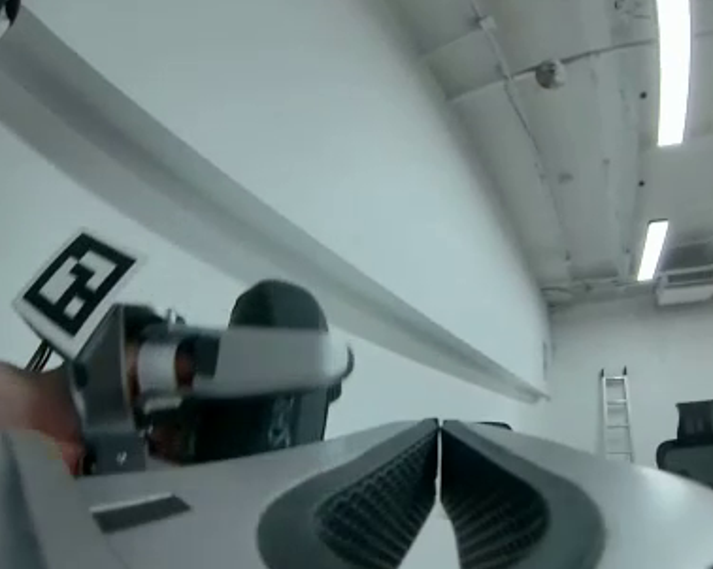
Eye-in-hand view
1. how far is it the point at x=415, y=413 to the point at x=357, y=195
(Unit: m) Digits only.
1.08
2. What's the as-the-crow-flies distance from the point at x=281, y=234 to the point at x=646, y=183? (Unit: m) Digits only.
3.63
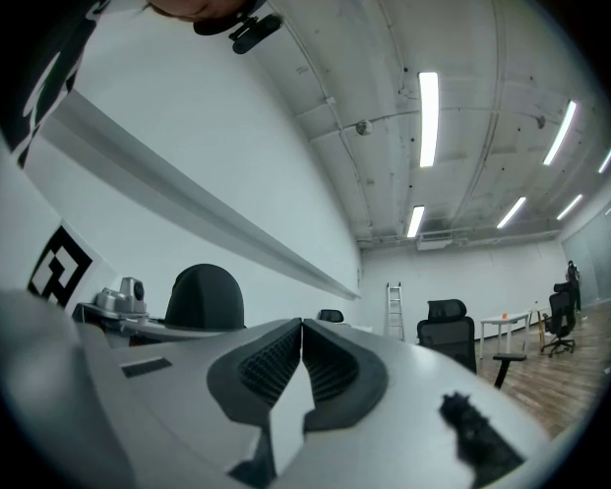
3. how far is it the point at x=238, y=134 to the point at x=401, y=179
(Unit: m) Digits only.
3.04
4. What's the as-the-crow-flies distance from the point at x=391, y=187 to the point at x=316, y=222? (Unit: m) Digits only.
2.23
